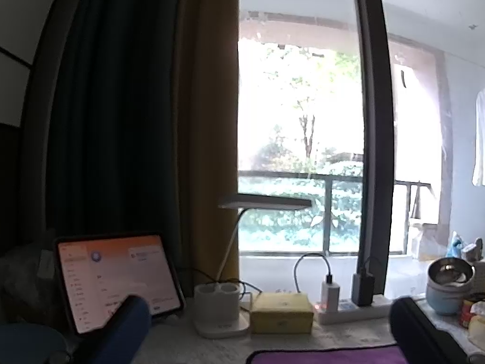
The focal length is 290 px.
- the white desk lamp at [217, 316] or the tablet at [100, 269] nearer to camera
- The tablet.
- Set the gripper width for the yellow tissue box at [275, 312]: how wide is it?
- 12 cm.
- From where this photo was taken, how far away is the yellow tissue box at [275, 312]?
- 52 cm.
